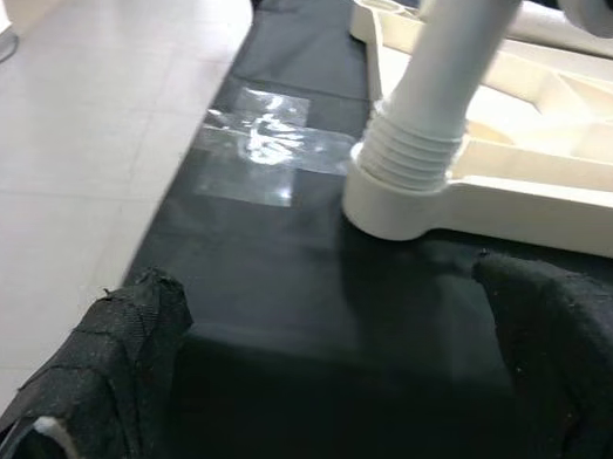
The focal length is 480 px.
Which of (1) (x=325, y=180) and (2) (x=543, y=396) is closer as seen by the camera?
(2) (x=543, y=396)

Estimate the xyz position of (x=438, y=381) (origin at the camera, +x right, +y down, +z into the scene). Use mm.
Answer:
(58, 66, 208)

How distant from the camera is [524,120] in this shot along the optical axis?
0.408m

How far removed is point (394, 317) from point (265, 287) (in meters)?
0.064

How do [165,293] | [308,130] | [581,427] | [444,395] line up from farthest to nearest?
[308,130] > [444,395] > [165,293] > [581,427]

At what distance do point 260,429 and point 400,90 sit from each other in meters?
0.175

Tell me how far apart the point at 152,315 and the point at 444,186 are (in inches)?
8.16

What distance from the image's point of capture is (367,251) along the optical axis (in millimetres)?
262

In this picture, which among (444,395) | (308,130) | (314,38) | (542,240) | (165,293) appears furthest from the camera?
(314,38)

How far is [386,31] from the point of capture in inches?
18.81

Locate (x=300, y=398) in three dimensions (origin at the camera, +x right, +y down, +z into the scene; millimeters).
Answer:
(-3, 75, 210)

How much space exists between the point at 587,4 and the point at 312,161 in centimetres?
19.4

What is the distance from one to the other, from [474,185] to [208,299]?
0.153 metres

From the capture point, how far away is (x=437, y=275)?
0.253m

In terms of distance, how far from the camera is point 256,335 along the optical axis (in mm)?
209

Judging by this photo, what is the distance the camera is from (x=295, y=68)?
1.453ft

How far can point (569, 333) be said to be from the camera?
73 millimetres

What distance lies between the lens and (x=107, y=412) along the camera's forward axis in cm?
6.7

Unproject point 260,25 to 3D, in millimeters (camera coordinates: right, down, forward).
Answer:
(-51, -229, 531)

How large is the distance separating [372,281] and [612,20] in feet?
0.481

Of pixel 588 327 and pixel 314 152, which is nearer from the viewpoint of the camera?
pixel 588 327

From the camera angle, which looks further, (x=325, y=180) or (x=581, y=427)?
(x=325, y=180)

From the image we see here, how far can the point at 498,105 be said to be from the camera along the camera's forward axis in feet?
1.389
